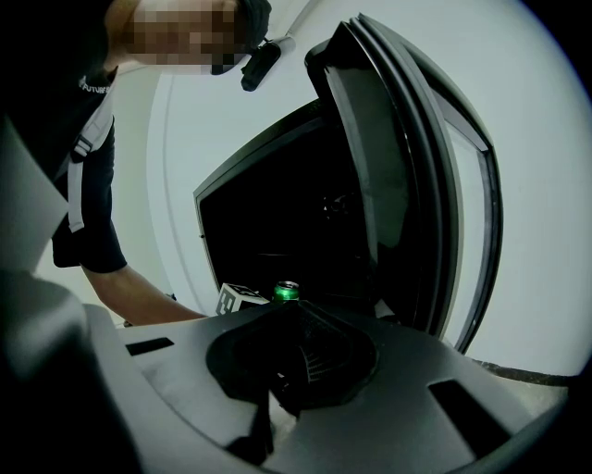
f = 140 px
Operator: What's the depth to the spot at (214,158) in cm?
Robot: 54.4 centimeters
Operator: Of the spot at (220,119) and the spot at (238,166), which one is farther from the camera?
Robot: the spot at (220,119)
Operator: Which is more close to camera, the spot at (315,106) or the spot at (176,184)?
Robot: the spot at (315,106)
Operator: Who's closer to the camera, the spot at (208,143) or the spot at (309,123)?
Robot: the spot at (309,123)
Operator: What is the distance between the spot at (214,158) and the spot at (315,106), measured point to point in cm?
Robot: 64.2 centimeters
